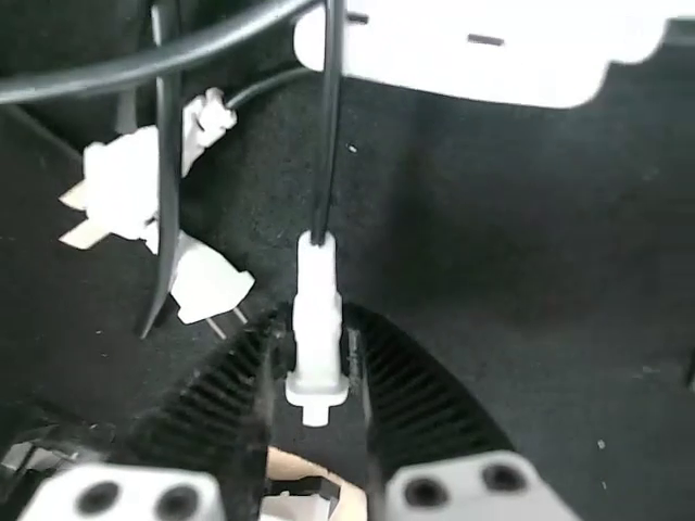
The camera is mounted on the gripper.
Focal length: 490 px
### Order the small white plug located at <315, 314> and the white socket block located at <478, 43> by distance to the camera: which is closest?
the white socket block

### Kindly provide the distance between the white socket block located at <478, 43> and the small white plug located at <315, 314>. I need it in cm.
7.1 centimetres

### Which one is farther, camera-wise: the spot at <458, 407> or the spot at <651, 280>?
the spot at <651, 280>

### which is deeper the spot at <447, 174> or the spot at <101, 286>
the spot at <101, 286>

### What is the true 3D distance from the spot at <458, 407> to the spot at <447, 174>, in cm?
5.3 centimetres

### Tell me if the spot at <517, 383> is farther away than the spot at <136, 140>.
yes

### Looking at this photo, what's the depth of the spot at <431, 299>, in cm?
14.1 centimetres

